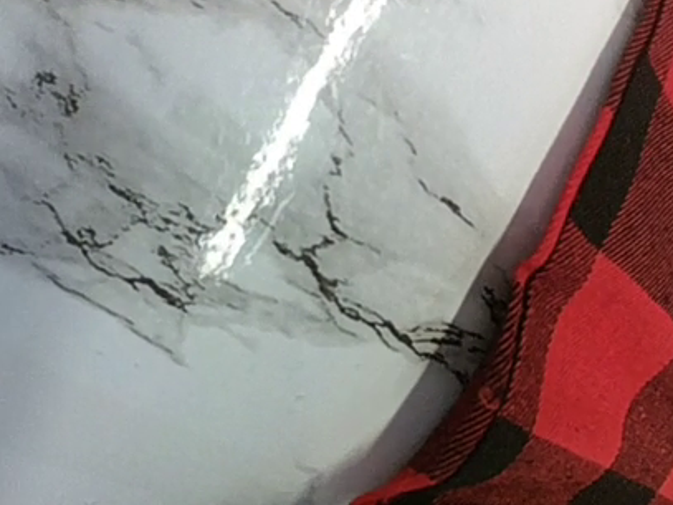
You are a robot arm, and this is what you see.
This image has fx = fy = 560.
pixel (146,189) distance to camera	79 mm.
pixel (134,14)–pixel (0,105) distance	24 mm.
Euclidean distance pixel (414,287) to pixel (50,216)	61 mm.
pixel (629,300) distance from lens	109 mm.
